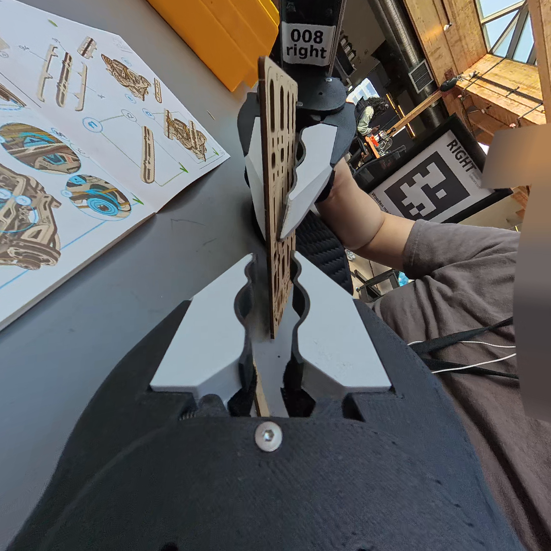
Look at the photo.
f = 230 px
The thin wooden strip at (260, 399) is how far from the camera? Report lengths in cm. ~15.4 cm
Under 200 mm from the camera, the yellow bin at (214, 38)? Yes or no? no
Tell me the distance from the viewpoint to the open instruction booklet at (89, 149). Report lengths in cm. ~14.4 cm
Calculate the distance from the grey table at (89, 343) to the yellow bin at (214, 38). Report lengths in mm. ~409 mm
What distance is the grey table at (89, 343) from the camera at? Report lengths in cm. ~10.5 cm
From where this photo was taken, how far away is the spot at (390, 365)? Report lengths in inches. ~2.7 in
